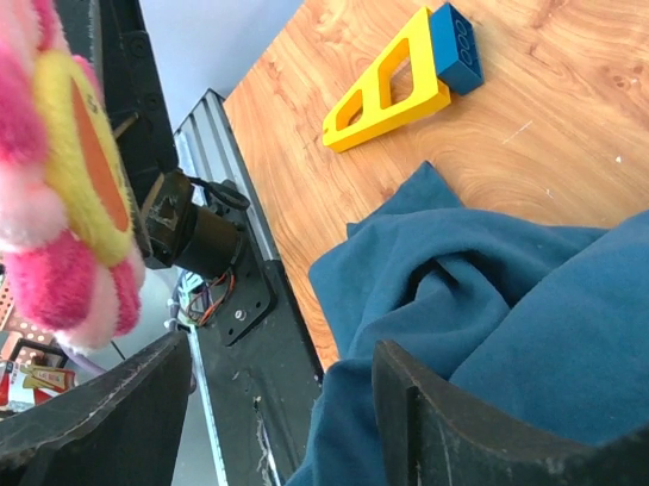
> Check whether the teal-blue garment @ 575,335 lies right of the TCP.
yes
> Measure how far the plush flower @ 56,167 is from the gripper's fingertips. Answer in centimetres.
8.7
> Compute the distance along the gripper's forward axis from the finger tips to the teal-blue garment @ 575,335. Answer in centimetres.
1.2
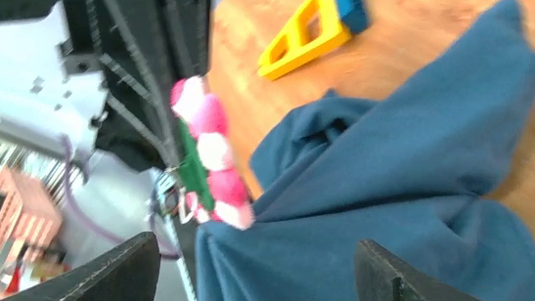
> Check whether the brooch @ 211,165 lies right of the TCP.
no
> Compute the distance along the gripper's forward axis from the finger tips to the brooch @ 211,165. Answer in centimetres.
2.3
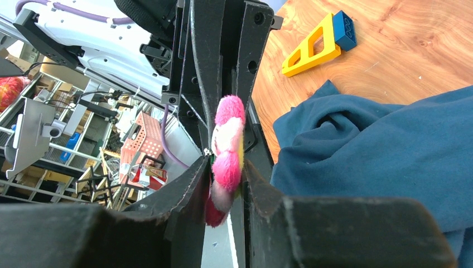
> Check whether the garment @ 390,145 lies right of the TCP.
yes
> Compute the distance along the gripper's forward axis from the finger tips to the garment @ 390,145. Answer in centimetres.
2.5
